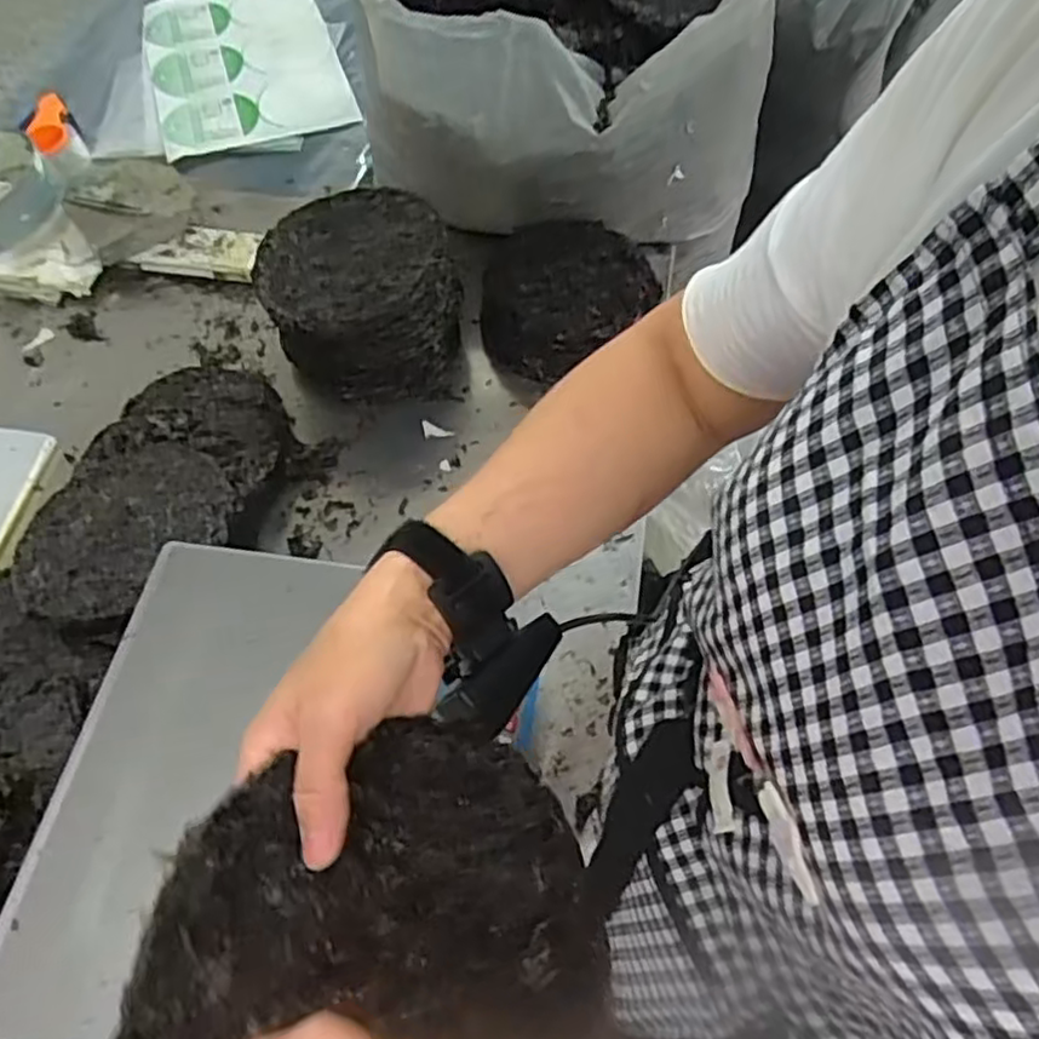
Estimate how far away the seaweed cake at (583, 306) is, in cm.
99.8
